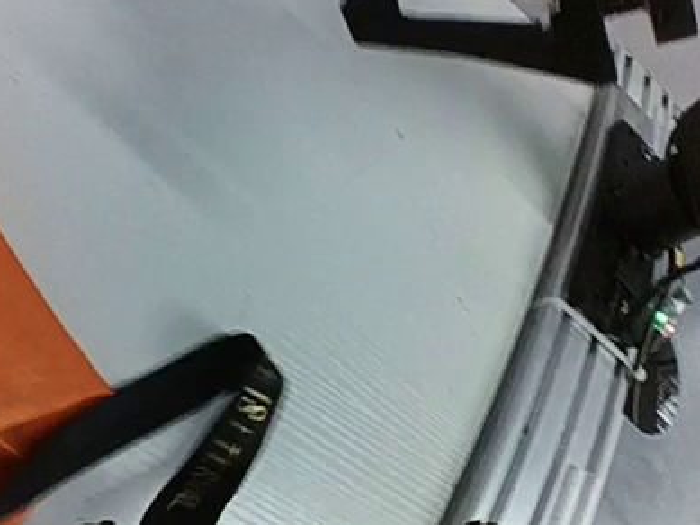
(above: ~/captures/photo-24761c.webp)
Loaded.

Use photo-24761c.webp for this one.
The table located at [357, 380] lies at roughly 0.31 m from the camera.
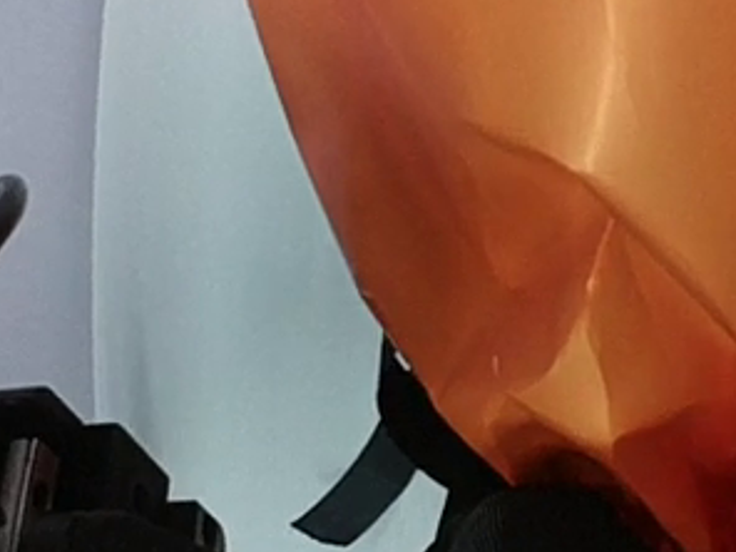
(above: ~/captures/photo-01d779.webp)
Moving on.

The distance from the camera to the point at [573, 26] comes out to 0.09 m.
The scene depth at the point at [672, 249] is 0.09 m.
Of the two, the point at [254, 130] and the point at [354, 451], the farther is the point at [254, 130].
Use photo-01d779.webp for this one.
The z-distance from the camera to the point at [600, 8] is 0.09 m.
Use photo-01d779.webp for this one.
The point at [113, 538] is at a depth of 0.13 m.
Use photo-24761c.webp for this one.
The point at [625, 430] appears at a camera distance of 0.38 m.
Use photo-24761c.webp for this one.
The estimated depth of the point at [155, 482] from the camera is 0.24 m.
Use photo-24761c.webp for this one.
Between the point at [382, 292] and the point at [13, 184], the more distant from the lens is the point at [382, 292].
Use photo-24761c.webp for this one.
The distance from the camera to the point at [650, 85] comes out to 0.53 m.
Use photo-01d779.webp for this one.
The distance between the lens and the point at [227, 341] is 0.41 m.
